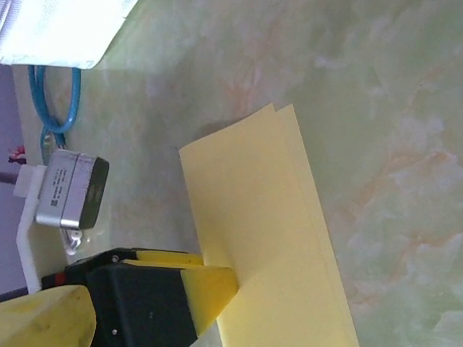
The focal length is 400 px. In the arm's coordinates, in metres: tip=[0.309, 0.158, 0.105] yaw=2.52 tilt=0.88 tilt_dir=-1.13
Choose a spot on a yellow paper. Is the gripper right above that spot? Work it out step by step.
Yellow paper: pixel (285, 327)
Spot straight below the gripper: (456, 227)
Offset right in the image ≈ -0.093 m
Offset up in the image ≈ -0.071 m
Image right, in the arm's axes = (cos(yaw), sin(yaw)) = (cos(2.52), sin(2.52)) = (-0.813, 0.582)
Image up, in the arm's axes = (-sin(yaw), cos(yaw)) = (-0.582, -0.813)
Move = offset right × image right + offset up × image up = -0.093 × (-0.813, 0.582) + (-0.071) × (-0.582, -0.813) = (0.117, 0.004) m
Goal = tip + move = (0.309, 0.158) + (0.117, 0.004) = (0.426, 0.162) m
Length of the move = √(0.117² + 0.004²) = 0.117 m
Lined up (within 0.02 m)? 0.117 ≥ 0.02, so no
